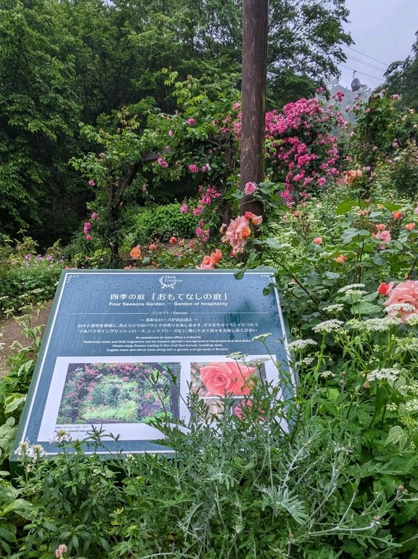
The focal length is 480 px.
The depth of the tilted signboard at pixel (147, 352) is 1058 mm.
